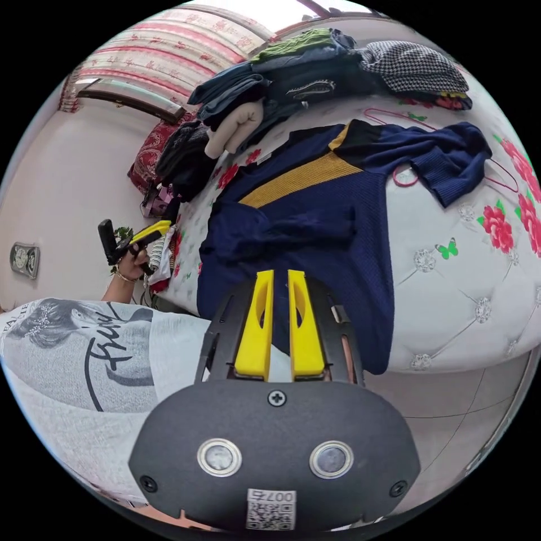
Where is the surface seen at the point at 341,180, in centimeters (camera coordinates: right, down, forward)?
(14.1, -18.3, 25.6)

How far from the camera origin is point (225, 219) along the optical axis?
0.482m

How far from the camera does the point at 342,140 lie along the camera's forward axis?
254 millimetres

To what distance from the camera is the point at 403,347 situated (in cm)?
15.7

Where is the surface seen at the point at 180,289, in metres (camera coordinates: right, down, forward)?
(-0.423, 0.069, 0.690)

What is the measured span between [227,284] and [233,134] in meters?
0.611

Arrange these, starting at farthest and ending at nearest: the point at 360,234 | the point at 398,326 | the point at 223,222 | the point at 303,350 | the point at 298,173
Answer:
the point at 223,222 → the point at 298,173 → the point at 360,234 → the point at 398,326 → the point at 303,350

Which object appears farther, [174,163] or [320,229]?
[174,163]

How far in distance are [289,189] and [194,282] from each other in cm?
48.5

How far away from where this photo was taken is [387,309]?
6.84 inches

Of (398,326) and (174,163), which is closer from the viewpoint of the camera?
(398,326)

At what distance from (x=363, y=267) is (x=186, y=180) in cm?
87.5

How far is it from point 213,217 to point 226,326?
579 mm

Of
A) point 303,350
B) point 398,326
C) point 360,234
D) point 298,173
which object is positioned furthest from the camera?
point 298,173

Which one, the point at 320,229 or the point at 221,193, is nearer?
the point at 320,229

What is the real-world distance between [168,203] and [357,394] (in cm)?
162.2

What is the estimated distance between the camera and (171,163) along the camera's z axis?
607 mm

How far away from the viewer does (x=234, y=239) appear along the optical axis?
1.425 ft

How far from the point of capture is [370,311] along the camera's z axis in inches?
7.52

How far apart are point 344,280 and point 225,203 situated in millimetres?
479

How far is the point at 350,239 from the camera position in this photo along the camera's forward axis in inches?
9.11

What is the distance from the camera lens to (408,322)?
159 mm

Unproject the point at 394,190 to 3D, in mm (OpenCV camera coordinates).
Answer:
(213, -142, 193)
